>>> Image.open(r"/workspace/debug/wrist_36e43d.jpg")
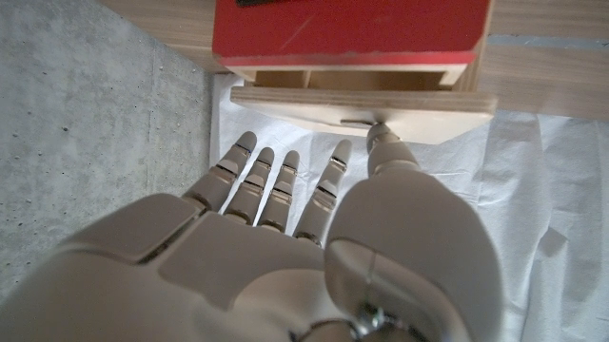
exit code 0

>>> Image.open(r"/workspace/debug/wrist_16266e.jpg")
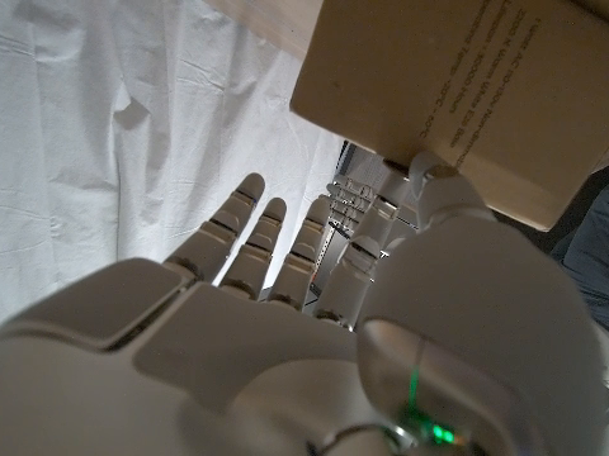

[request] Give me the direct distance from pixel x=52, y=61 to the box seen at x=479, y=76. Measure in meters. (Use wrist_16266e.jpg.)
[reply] The distance is about 0.676 metres.
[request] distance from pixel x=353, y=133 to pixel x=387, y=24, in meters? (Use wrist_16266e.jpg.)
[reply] Roughly 0.044 metres in a straight line.
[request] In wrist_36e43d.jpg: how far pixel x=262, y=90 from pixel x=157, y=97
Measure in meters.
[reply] My estimate is 0.355 metres.
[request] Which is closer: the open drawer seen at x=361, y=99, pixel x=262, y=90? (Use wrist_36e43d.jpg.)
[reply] I'd say the open drawer seen at x=361, y=99.
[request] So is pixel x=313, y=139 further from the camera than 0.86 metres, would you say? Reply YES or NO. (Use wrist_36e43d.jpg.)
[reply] NO
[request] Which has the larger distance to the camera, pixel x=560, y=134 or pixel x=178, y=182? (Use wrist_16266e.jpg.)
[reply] Pixel x=178, y=182 is farther.
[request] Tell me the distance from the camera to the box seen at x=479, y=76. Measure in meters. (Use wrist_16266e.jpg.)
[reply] I'd estimate 0.124 metres.
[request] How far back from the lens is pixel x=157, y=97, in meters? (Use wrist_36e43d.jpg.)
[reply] It's 0.385 metres away.
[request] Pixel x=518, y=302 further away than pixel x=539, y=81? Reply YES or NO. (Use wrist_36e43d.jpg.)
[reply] YES
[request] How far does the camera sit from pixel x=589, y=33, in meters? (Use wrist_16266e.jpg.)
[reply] Around 0.114 metres.
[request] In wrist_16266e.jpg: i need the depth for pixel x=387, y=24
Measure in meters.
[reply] Approximately 0.124 metres.
